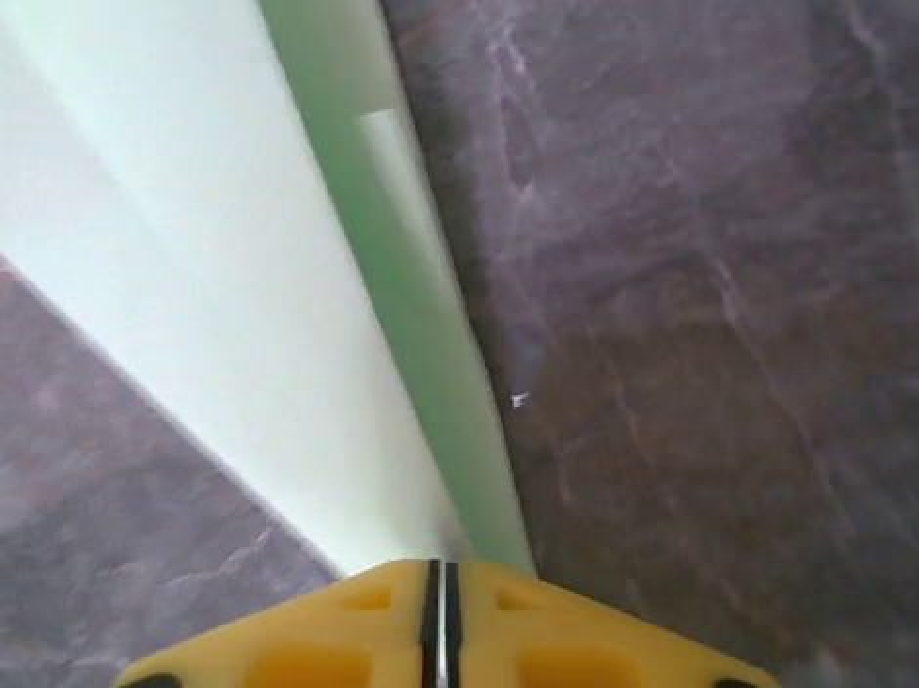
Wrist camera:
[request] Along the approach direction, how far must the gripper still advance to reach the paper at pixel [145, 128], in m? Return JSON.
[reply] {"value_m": 0.042}
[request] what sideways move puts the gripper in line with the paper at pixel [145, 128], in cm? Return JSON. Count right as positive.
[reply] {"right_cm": -4.4}
